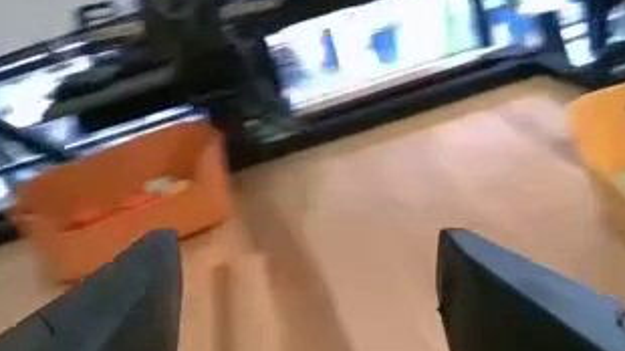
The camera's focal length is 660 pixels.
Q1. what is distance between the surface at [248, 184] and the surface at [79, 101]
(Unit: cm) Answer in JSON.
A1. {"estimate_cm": 57.8}

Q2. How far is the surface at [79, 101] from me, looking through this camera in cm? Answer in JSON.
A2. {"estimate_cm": 115.0}

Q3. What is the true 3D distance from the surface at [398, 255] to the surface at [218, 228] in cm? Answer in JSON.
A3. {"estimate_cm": 19.9}

